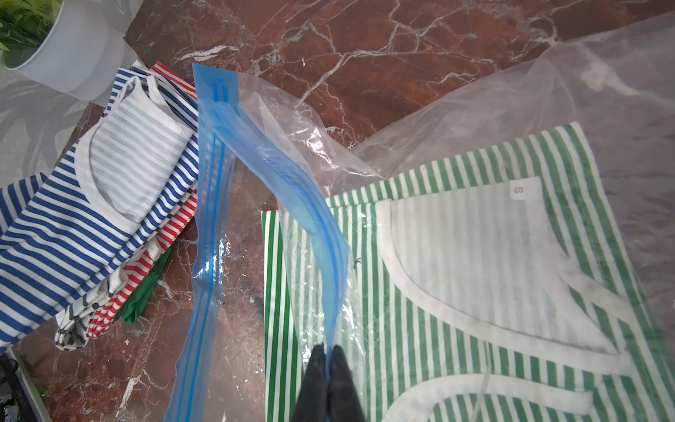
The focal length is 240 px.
### Please compute the straight-line distance between the surface at (242, 278) and the surface at (127, 350). Answer in a sentence.
It comes to 18.8 cm.

### How far is the surface at (107, 192) away from the surface at (422, 186)? Tell me briefly.
Best guess: 32.8 cm.

### Find the distance between the surface at (291, 320) and the surface at (385, 79). Tell me briefly.
Looks like 25.4 cm.

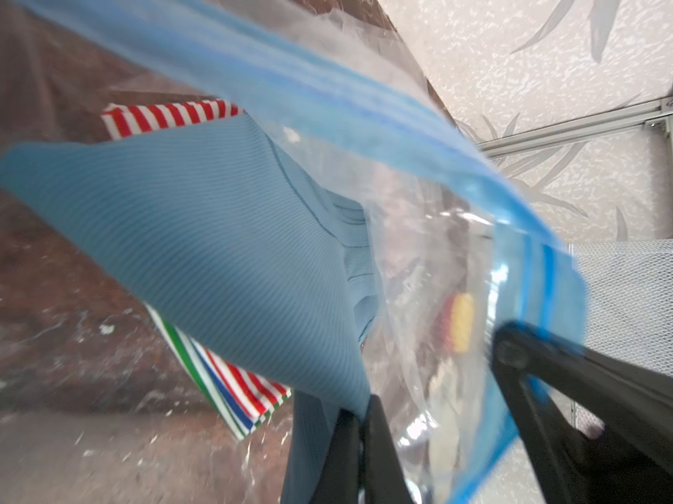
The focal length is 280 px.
### Please compute the straight-line distance between the surface at (672, 67) and the surface at (129, 436). Answer in a sentence.
It comes to 83.0 cm.

### How far is the surface at (584, 101) away from the surface at (32, 57)? Tell me briefly.
Best guess: 76.9 cm.

### Find the distance between the surface at (605, 385) and the surface at (58, 352). Tell me briefly.
Looks like 24.3 cm.

